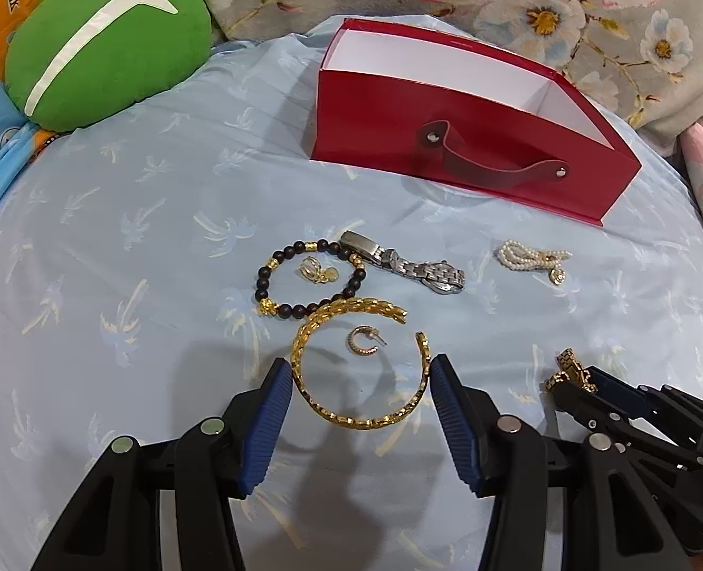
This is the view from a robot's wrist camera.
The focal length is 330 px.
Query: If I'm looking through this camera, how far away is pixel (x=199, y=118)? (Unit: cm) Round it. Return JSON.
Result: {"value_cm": 31}
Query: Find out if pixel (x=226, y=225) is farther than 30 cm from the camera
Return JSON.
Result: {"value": false}
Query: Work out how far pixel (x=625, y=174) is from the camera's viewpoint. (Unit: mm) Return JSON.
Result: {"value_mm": 224}
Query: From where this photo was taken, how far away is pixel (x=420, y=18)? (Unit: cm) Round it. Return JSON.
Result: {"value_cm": 38}
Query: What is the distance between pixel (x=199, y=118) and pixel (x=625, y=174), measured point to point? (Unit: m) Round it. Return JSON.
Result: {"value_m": 0.46}
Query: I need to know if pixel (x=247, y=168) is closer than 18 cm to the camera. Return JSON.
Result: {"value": false}
